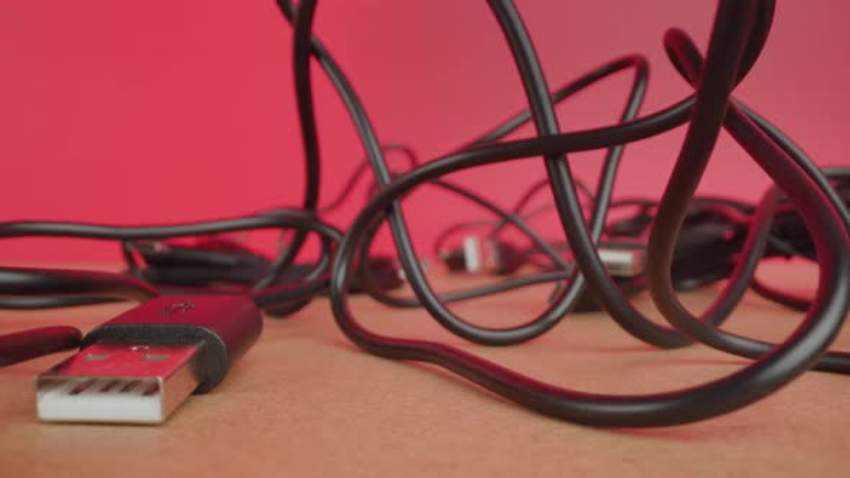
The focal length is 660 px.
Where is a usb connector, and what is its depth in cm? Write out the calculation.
Position in the image: (149, 362)
Edges: (36, 408), (258, 313)
Apparent size = √((258 − 36)² + (408 − 313)²) = 241 px
Actual size ≈ 2.6 cm
Distance = focal length × actual size / apparent size = 660 × 2.6 / 241 = 7.1 cm
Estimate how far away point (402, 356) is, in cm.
8.8
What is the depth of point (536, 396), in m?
0.067
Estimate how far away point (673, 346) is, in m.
0.093
